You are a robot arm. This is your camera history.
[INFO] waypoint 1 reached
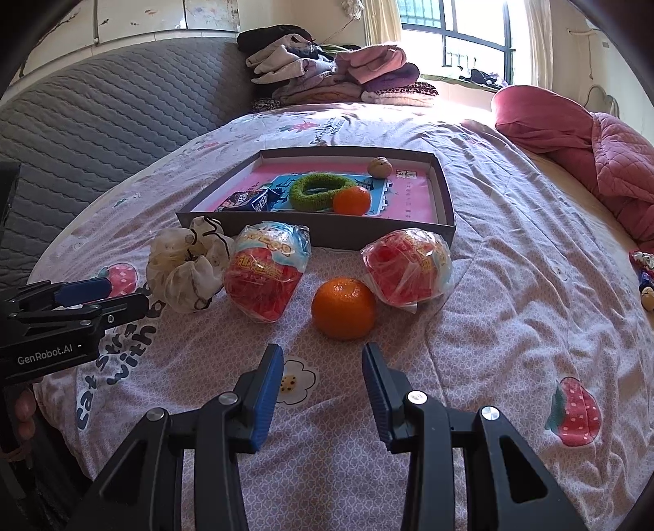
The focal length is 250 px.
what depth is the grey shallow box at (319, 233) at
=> The distance from the camera to the grey shallow box at (319, 233) comes out to 21.9cm.
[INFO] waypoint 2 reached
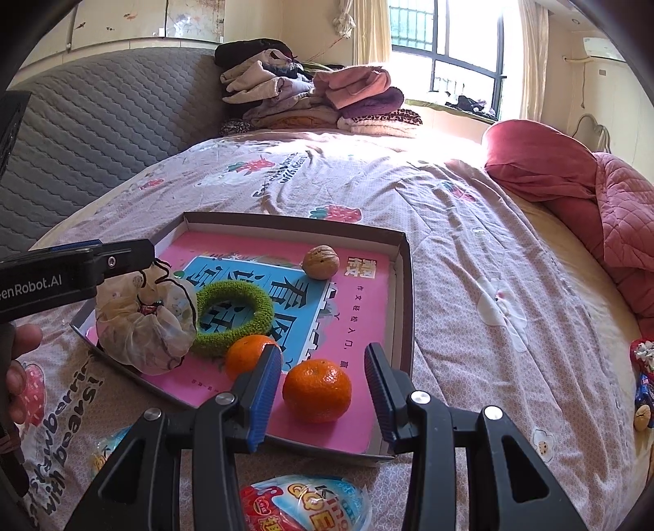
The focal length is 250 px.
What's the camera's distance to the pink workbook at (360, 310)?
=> The pink workbook at (360, 310) has a depth from the camera of 21.3cm.
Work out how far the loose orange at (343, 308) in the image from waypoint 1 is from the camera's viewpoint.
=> The distance from the camera to the loose orange at (343, 308) in the image from waypoint 1 is 14.3cm.
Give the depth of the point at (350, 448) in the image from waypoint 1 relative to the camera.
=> The point at (350, 448) in the image from waypoint 1 is at a depth of 11.1cm.
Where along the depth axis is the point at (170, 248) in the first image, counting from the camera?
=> In camera coordinates, the point at (170, 248) in the first image has a depth of 18.3cm.
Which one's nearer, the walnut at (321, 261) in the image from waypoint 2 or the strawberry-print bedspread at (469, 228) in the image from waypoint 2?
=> Weighing the walnut at (321, 261) in the image from waypoint 2 against the strawberry-print bedspread at (469, 228) in the image from waypoint 2 for camera distance, the nearer is the walnut.
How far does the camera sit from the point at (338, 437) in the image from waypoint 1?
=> By my estimate, the point at (338, 437) in the image from waypoint 1 is 11.6cm from the camera.
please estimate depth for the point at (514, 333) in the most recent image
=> The point at (514, 333) in the most recent image sits 18.7cm from the camera.
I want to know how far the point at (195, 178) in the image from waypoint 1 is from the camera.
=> The point at (195, 178) in the image from waypoint 1 has a depth from the camera of 41.4cm.
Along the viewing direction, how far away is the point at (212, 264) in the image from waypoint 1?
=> The estimated depth of the point at (212, 264) in the image from waypoint 1 from the camera is 18.5cm.
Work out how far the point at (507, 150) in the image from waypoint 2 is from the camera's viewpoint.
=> Seen from the camera, the point at (507, 150) in the image from waypoint 2 lies at a depth of 48.4cm.
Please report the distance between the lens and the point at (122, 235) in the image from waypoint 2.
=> The point at (122, 235) in the image from waypoint 2 has a depth from the camera of 31.6cm.
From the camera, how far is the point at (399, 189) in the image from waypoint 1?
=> From where the picture was taken, the point at (399, 189) in the image from waypoint 1 is about 29.4cm away.
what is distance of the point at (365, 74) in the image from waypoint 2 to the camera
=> The distance between the lens and the point at (365, 74) in the image from waypoint 2 is 78.5cm.
